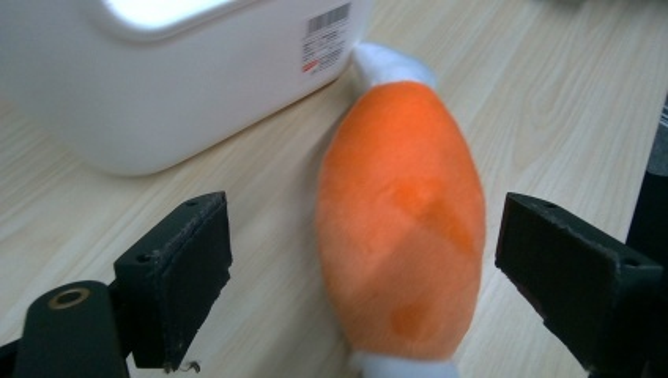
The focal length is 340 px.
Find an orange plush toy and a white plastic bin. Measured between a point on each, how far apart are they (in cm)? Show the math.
Orange plush toy: at (402, 213), depth ≈ 13.1 cm
White plastic bin: at (180, 87), depth ≈ 13.1 cm
Difference in the image plane ≈ 9.8 cm
Depth difference = 13.1 - 13.1 = 0.0 cm
Distance = sqrt(difference in the image plane^2 + depth difference^2) = sqrt(9.8^2 + 0.0^2) = 9.8 cm
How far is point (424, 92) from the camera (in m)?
0.161
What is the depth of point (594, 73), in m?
0.242
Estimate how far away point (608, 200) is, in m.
0.200
